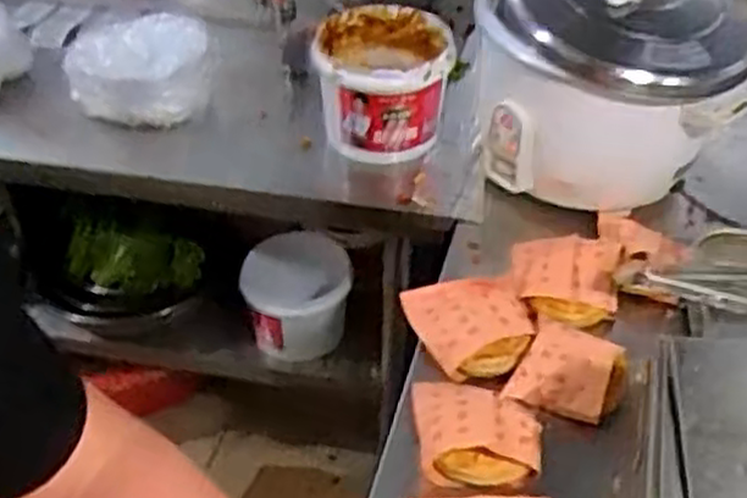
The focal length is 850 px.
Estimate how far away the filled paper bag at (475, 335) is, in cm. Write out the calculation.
Edges: (410, 326), (534, 326)
Physical size ~ 13.8 cm
Apparent size = 534 - 410 = 124 px
Distance from the camera = focal length * physical size / apparent size = 850 * 13.8 / 124 = 94.6 cm
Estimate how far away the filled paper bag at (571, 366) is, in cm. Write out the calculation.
Edges: (523, 356), (622, 393)
Physical size ~ 11.0 cm
Apparent size = sqrt((622 - 523)**2 + (393 - 356)**2) = 106 px
Distance from the camera = focal length * physical size / apparent size = 850 * 11.0 / 106 = 88.2 cm
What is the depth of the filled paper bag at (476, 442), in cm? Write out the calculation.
Edges: (415, 430), (542, 430)
Physical size ~ 12.7 cm
Apparent size = 542 - 415 = 127 px
Distance from the camera = focal length * physical size / apparent size = 850 * 12.7 / 127 = 85.0 cm
